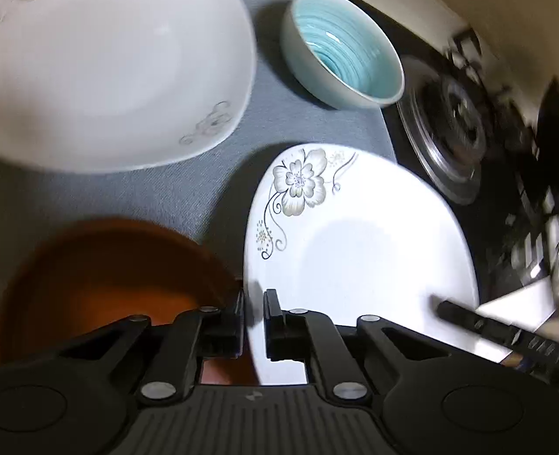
| the grey cloth mat near (41, 198) observed depth (mm) | 137 |
| 3D dist the grey cloth mat near (41, 198) to the brown round bowl near (115, 268) (mm) | 56 |
| sensor-to-surface at (274, 406) distance (mm) | 59 |
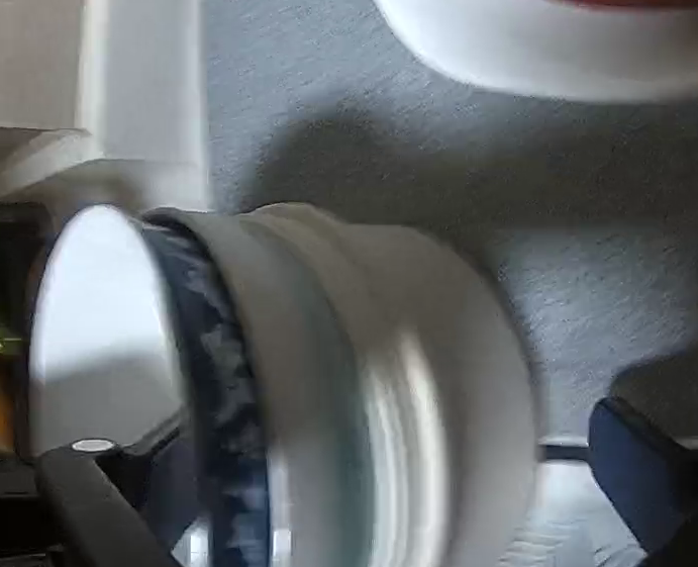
| the blue-patterned bowl near (221, 362) observed depth (mm) | 126 |
| 3D dist the blue-patterned bowl near (221, 362) to the surface at (501, 201) (mm) | 92 |
| sensor-to-surface at (492, 34) distance (mm) | 155 |
